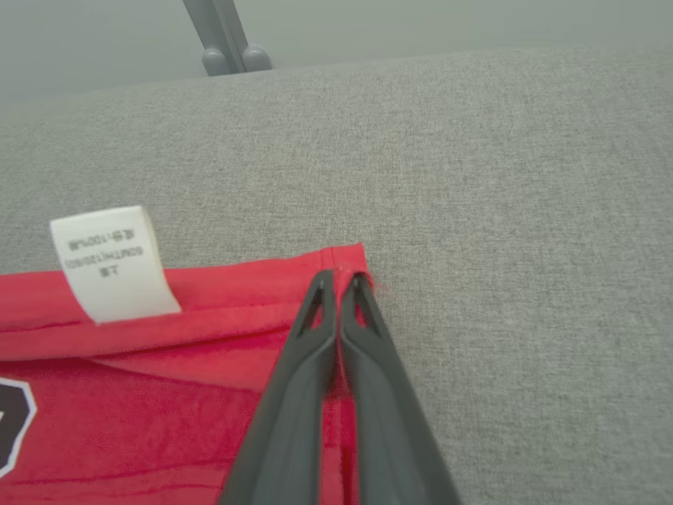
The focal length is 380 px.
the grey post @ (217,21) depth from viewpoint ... 538 mm
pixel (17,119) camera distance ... 298 mm
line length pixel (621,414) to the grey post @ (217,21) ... 627 mm
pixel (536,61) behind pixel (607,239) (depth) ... 83 mm
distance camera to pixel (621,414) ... 132 mm
